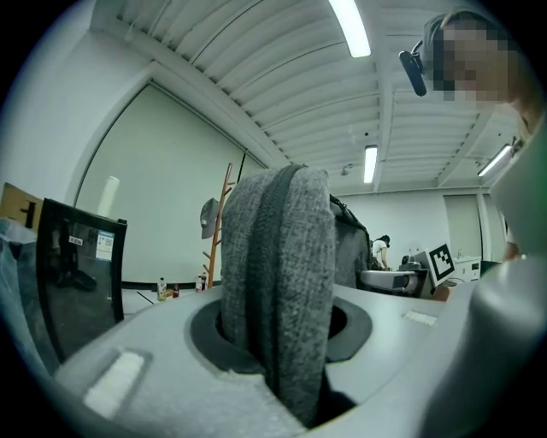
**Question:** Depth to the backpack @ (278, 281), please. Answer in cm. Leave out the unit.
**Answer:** 6.0

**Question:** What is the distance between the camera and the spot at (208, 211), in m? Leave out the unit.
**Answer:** 0.840

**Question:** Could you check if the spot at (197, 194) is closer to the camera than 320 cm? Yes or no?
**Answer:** yes

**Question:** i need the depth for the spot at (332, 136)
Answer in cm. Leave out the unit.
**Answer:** 189.8

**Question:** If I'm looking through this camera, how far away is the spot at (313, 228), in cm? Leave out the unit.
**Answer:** 6.3

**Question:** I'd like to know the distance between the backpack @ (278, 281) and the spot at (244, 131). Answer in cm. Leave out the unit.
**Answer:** 216.8

